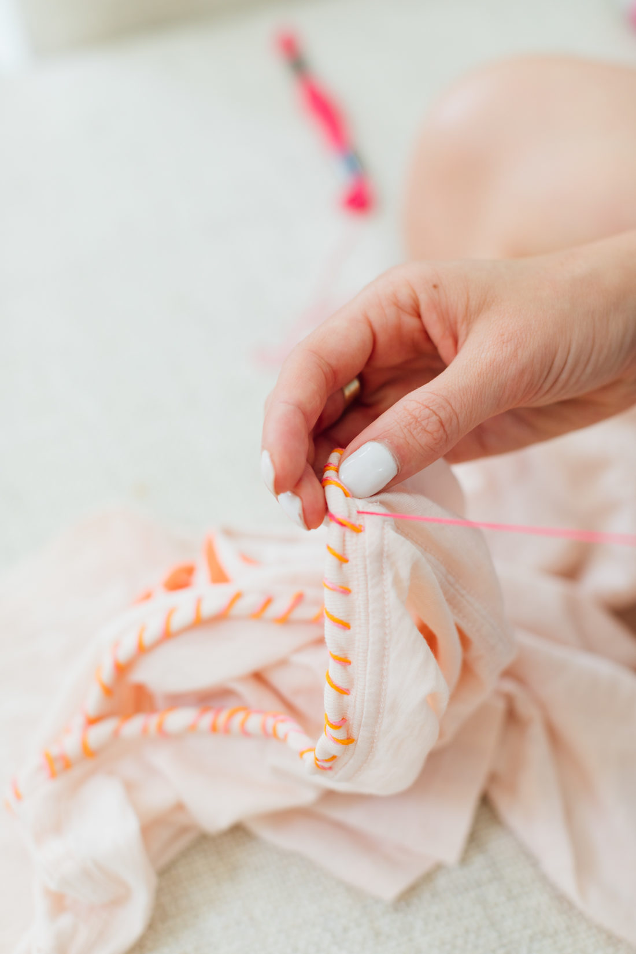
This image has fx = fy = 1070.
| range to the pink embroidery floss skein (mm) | 655 |
